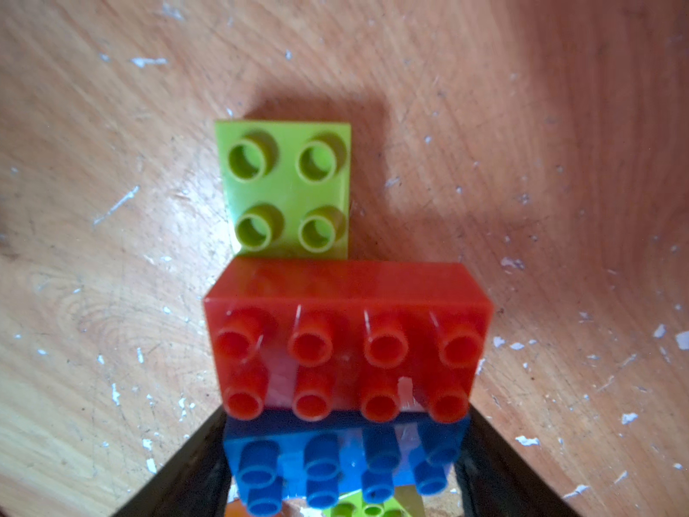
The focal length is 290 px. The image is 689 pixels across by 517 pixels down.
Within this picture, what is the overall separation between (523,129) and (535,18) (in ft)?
0.082

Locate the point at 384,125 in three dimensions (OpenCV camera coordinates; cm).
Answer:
(1.2, -3.6, 8.3)

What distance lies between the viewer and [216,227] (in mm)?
97

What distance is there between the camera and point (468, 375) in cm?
7.5

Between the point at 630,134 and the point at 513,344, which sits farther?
the point at 513,344

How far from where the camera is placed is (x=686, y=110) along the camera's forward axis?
3.19 inches

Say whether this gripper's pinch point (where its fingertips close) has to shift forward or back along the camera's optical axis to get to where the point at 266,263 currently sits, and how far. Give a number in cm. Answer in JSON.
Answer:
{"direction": "back", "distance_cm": 1.7}

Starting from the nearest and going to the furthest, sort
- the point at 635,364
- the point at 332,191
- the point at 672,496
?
the point at 332,191, the point at 635,364, the point at 672,496

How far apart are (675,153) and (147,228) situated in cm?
16.7

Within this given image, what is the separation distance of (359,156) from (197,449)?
86mm

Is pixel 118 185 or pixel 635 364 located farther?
pixel 635 364

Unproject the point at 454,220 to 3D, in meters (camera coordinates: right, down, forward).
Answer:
(0.036, -0.012, 0.095)

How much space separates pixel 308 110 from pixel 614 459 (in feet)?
0.678

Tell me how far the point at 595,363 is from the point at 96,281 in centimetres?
19.7

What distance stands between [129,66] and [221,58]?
26 mm

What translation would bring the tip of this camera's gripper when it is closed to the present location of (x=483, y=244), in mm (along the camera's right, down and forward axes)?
(46, -53, 2)

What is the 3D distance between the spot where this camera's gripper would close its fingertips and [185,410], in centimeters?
8.2

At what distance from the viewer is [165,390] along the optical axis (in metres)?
0.127

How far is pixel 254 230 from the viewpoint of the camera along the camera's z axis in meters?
0.079

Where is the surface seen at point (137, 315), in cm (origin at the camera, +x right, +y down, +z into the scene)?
(-7.9, 2.0, 11.1)

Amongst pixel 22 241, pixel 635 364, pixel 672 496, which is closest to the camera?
pixel 22 241

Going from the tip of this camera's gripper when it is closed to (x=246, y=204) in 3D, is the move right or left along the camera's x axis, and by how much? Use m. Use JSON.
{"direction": "left", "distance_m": 0.027}

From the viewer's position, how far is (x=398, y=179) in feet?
0.294

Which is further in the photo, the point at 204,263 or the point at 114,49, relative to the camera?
the point at 204,263

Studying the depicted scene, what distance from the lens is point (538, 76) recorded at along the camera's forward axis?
3.07 inches

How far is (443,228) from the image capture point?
96 mm

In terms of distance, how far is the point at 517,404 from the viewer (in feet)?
0.427
